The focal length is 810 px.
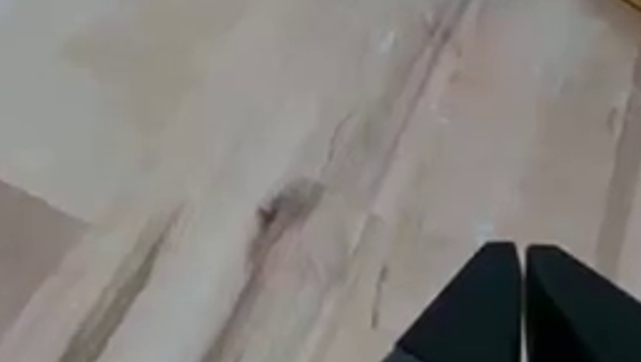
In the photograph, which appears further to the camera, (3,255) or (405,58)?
(405,58)

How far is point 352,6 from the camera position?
0.358 m

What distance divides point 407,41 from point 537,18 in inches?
3.16

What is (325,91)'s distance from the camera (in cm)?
33.0

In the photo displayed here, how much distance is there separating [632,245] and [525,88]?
8.6 centimetres

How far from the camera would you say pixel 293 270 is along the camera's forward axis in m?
0.287

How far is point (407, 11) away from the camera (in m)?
0.367

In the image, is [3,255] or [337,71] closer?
[3,255]

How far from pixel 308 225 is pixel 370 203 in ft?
0.091

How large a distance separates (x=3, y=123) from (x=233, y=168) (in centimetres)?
7.5

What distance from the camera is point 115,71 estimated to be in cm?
30.4

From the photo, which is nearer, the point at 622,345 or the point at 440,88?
the point at 622,345

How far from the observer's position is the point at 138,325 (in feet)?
0.860

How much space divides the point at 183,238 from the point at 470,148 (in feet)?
0.415

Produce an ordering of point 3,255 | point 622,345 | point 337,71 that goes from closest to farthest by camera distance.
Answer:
1. point 622,345
2. point 3,255
3. point 337,71

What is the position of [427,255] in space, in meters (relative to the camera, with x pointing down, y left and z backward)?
(0.028, -0.041, -0.306)

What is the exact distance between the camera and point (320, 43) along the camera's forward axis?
0.341m

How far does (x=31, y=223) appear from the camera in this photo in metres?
0.268

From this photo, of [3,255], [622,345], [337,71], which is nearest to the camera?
[622,345]

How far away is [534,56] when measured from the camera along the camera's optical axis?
1.244ft

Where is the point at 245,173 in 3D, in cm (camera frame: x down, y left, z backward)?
(-0.3, 2.5, -30.0)

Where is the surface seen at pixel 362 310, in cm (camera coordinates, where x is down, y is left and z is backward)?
(4.5, -1.6, -28.7)

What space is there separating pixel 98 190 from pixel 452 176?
0.443ft
